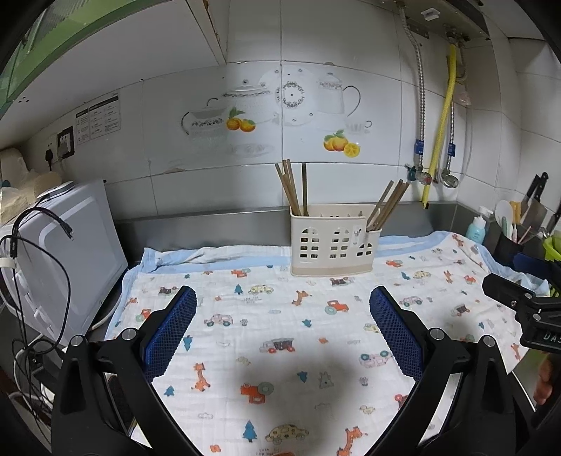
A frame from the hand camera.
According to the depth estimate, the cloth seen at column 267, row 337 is 12.6 inches from the camera.
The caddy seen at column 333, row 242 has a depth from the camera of 16.8 inches.
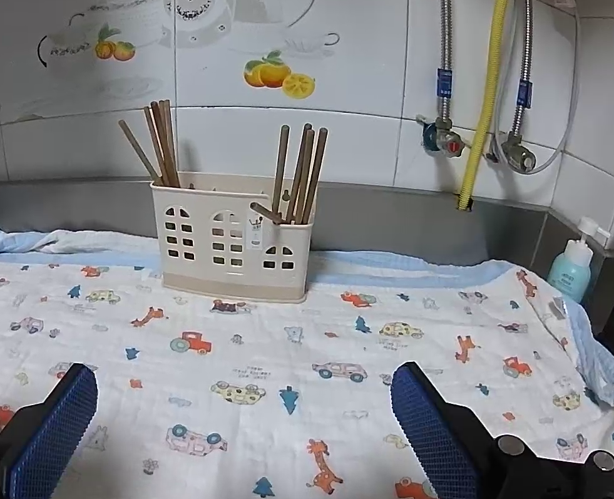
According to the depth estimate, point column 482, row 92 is 20.5 inches from the camera.
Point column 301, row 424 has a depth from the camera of 12.6 inches.
